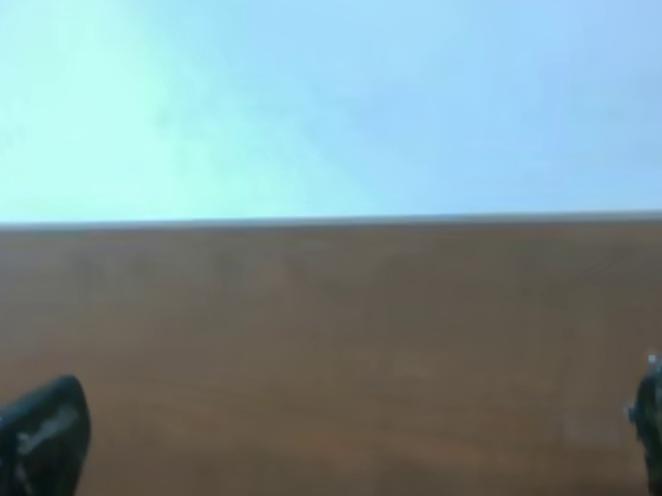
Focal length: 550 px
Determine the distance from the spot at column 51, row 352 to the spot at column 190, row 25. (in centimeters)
37.8 centimeters.

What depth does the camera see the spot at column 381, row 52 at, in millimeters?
571 millimeters.

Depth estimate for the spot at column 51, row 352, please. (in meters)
0.519 meters.

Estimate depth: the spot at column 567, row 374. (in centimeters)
39.5 centimeters.

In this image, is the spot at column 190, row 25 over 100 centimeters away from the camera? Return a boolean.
False

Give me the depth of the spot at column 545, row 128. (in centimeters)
55.9 centimeters.

